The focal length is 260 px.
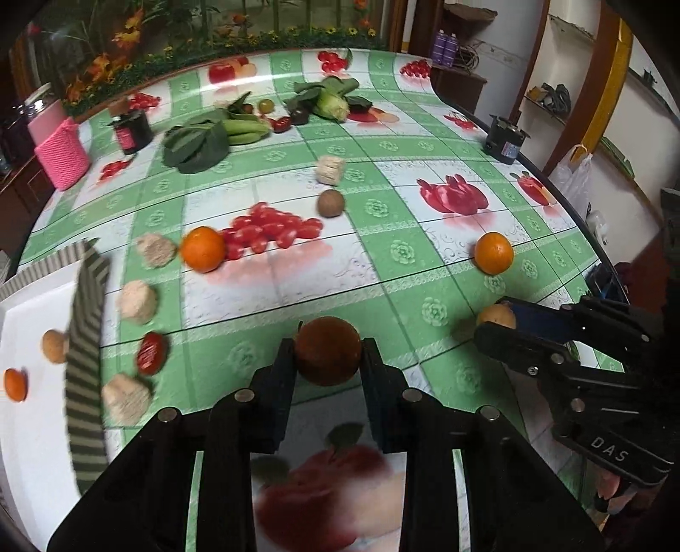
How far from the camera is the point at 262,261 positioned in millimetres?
180

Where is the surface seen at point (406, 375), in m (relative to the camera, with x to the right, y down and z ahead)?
(0.047, 0.057, 0.142)

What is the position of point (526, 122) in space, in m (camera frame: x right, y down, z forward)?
(1.034, -0.811, 0.877)

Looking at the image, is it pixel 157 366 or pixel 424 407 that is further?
pixel 157 366

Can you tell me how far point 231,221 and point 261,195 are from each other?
0.124 ft

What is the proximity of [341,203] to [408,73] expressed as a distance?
47.5cm

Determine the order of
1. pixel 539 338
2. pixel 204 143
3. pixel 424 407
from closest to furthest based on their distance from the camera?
pixel 424 407 < pixel 539 338 < pixel 204 143

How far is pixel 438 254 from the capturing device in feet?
0.636

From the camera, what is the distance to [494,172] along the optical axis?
284 mm

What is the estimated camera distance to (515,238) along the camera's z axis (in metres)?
0.215

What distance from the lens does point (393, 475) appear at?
108mm

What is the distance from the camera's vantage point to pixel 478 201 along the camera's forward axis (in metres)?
0.240

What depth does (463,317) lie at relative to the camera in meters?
0.165

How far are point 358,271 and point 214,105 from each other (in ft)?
1.238

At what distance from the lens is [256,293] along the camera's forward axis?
16.7 centimetres

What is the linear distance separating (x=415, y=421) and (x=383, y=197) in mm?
198

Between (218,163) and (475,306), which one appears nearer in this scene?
(475,306)

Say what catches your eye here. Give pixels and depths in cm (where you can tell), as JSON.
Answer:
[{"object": "brown round fruit", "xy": [330, 203], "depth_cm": 19.1}, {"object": "pink knitted holder", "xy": [61, 154]}, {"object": "white tray", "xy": [29, 305]}, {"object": "black canister", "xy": [505, 138], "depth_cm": 27.5}, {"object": "dark jar", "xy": [131, 130], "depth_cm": 24.6}, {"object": "red fruit", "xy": [151, 353], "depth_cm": 12.5}]
